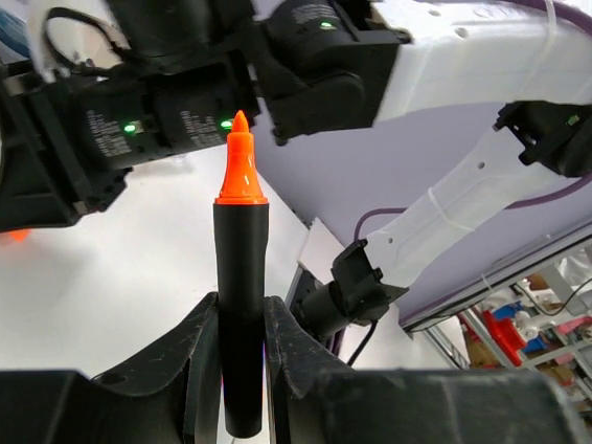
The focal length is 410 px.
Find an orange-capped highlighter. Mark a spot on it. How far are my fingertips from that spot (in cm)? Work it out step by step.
Where the fingertips would meet: pixel (244, 301), depth ≈ 14.9 cm
Orange-capped highlighter: pixel (242, 204), depth ≈ 11.3 cm
Forward = object depth - fingertip depth = 11.3 - 14.9 = -3.6 cm
Right of the fingertips ≈ 0.1 cm
Down from the fingertips ≈ -3.1 cm
Total distance = √(forward² + right² + down²) = √((-3.6)² + 0.1² + (-3.1)²) = 4.8 cm
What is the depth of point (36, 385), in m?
0.034
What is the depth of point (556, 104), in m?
0.330
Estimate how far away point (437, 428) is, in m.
0.032
